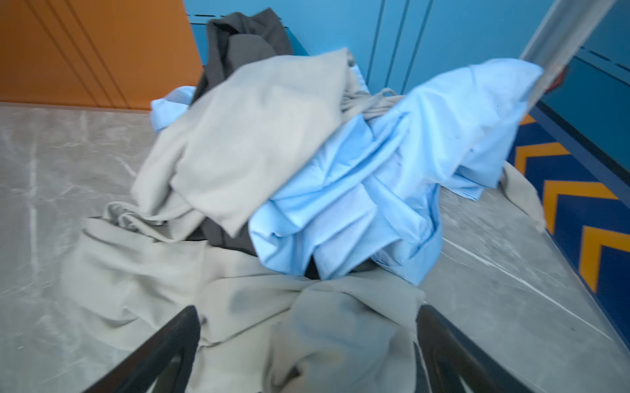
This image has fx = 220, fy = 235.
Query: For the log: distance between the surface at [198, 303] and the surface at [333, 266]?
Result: About 0.103 m apart.
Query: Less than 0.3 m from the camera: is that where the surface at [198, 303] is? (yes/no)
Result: yes
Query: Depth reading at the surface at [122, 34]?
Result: Around 0.402 m.
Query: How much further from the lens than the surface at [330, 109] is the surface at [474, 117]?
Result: Looks like 0.038 m.
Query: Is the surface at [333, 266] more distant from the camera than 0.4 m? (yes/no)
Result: no
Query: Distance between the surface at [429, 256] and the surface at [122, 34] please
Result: The distance is about 0.597 m.
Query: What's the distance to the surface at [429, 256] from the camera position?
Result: 0.236 m, roughly.
